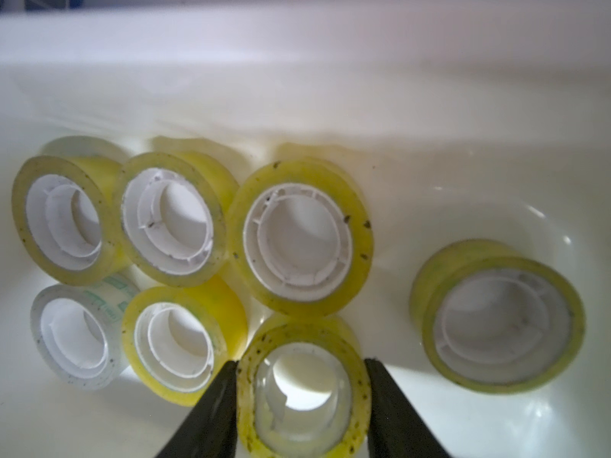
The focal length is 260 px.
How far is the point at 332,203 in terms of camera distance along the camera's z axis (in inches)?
3.06

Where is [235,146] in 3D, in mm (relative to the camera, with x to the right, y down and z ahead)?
(-26, -29, 95)

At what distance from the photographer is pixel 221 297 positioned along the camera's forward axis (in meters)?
0.10

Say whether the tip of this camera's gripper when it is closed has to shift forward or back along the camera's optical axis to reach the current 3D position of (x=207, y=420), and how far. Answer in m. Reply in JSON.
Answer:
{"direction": "back", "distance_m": 0.030}

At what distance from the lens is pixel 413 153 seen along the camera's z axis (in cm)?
8.6

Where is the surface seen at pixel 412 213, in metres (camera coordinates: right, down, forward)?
(0.038, -0.005, 0.093)

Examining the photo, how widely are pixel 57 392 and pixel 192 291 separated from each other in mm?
103

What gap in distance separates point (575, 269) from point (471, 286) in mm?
35

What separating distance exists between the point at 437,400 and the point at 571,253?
6.9cm

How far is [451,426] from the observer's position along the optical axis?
0.11m

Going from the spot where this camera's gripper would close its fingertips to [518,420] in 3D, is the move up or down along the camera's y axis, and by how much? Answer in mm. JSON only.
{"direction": "down", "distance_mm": 18}

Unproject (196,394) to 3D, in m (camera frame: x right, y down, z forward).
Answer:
(-0.044, 0.062, 0.103)

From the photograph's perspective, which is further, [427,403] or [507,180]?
[427,403]

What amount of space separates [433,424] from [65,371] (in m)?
0.16

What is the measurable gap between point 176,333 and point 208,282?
0.109ft

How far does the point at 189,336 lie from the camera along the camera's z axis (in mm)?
114

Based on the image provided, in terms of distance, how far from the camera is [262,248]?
3.46 inches

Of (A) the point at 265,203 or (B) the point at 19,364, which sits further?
(B) the point at 19,364

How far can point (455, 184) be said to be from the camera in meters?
0.09

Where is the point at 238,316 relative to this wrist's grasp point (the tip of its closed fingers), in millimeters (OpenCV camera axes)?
(-26, -17, 9)

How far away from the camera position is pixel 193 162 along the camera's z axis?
0.09m

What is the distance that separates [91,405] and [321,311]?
141mm

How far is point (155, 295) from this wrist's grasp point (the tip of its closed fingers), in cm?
6.3

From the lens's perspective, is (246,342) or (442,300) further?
(246,342)

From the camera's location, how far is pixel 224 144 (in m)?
0.10
